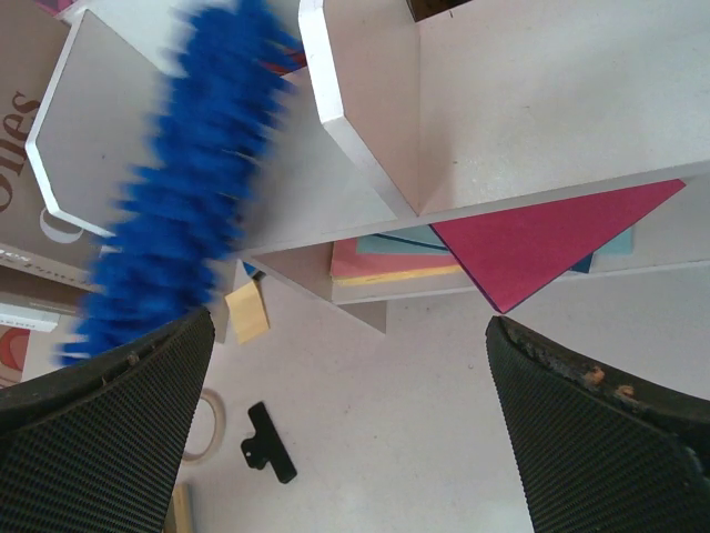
> Tell me how far into the scene the yellow sticky block @ <247, 313> sits, measured from the camera. Use a full sentence.
From the viewpoint of this photo, the yellow sticky block @ <247, 313> is 60.1 cm away.
> Camera-to-pink folder @ <514, 250> range? Use a full sentence.
The distance between the lens and the pink folder @ <514, 250> is 32.5 cm.
> What would a ruler say the yellow sticky block @ <247, 313> is, lengthwise? Use a full sentence.
A ruler laid along the yellow sticky block @ <247, 313> would read about 7.3 cm.
